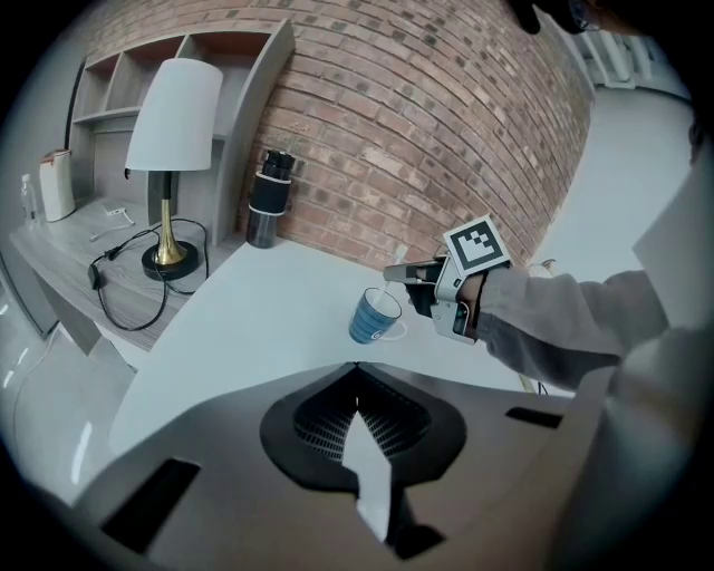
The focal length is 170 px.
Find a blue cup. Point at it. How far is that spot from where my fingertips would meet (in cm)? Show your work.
Where the fingertips would meet: pixel (368, 360), depth ≈ 11.0 cm
Blue cup: pixel (377, 312), depth ≈ 26.2 cm
Ahead = object depth − fingertip depth = 26.2 − 11.0 = 15.2 cm
Right of the fingertips ≈ 2.5 cm
Down from the fingertips ≈ -0.7 cm
Straight-line distance = √(ahead² + right² + down²) = √(15.2² + 2.5² + (-0.7)²) = 15.4 cm
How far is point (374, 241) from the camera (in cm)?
57.5
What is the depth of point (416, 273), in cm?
24.4
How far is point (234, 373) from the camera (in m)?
0.183
